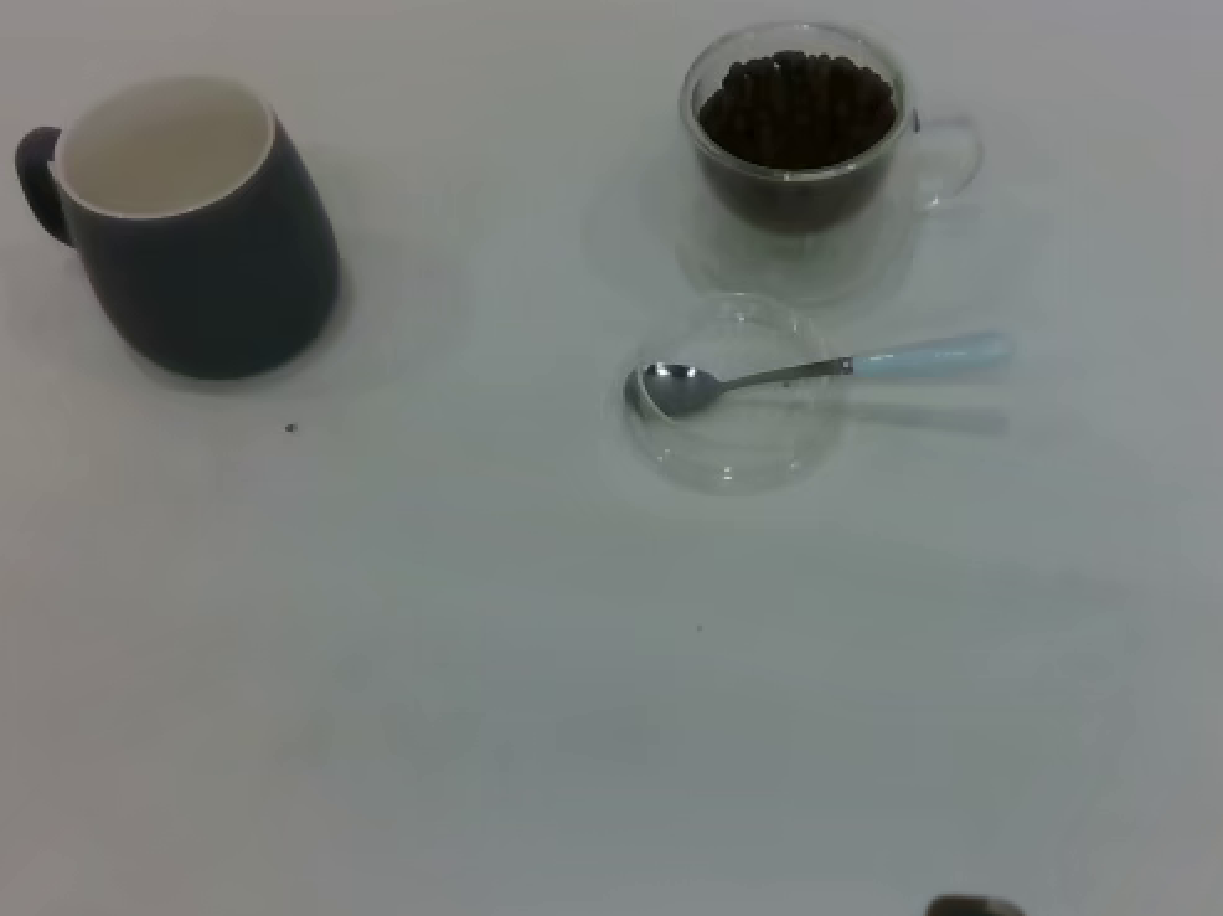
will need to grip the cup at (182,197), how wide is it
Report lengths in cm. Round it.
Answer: 9 cm, roughly.
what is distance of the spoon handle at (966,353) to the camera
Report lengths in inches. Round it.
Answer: 24 in.
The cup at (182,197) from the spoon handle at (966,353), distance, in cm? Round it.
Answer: roughly 30 cm
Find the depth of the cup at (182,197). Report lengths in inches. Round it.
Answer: That's 21 in.
